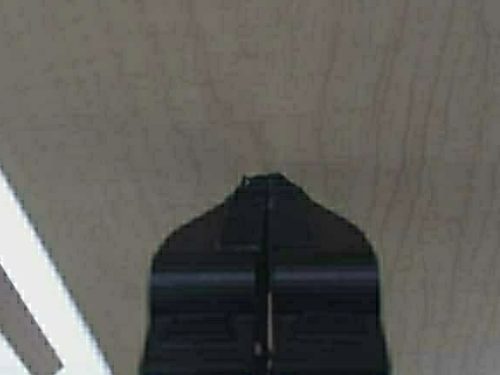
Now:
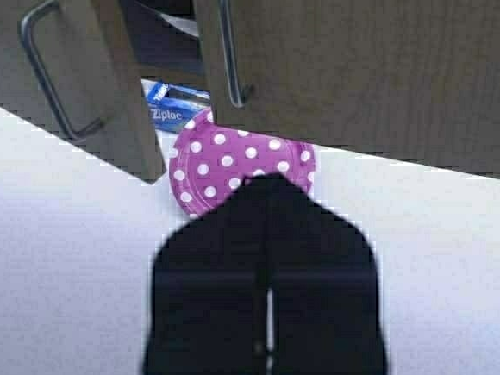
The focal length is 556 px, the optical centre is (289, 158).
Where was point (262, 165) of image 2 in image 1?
hidden
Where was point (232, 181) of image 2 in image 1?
hidden
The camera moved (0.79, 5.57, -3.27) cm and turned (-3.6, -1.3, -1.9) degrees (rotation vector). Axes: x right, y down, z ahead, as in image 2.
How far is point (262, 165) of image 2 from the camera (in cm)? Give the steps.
Same point in image 1: hidden, so can't triangulate
Estimated depth ≈ 68.2 cm
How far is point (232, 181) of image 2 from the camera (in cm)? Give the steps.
Same point in image 1: hidden, so can't triangulate
Estimated depth ≈ 68.5 cm
